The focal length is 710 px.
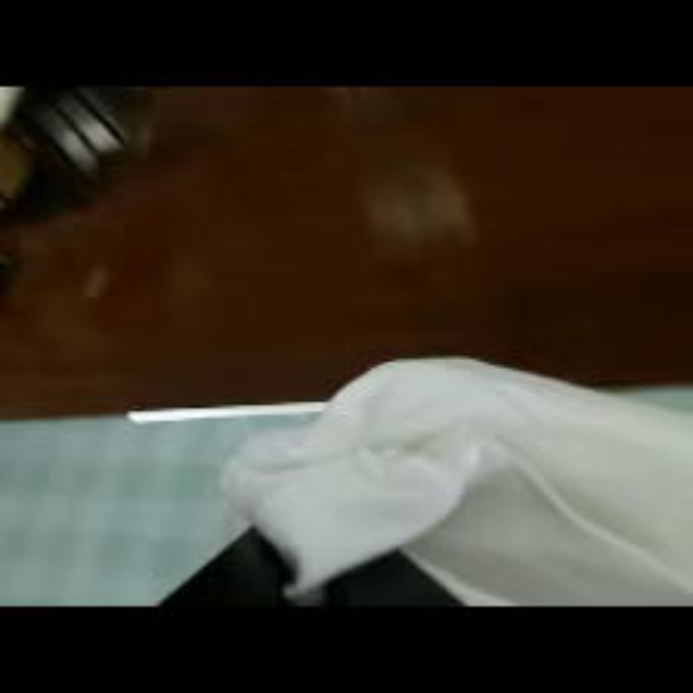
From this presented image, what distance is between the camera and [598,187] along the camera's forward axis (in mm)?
482

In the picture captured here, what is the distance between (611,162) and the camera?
48.5 centimetres

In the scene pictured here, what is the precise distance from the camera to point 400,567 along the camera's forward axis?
0.148 meters

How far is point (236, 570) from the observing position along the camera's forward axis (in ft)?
0.492

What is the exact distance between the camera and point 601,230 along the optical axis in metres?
0.469
